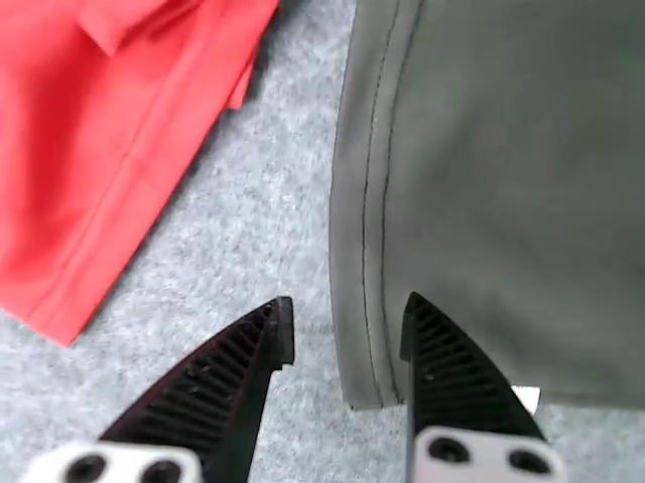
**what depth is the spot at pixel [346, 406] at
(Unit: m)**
Its depth is about 0.189 m.

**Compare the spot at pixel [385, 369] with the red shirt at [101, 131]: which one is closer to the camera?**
It looks like the red shirt at [101, 131] is nearer.

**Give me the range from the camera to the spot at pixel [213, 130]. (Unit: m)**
Estimated at 0.149 m.

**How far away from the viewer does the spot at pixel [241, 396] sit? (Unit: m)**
Looks like 0.091 m.

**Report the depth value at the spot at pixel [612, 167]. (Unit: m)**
About 0.150 m from the camera.

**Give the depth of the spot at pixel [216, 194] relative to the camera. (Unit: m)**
I'd estimate 0.157 m.

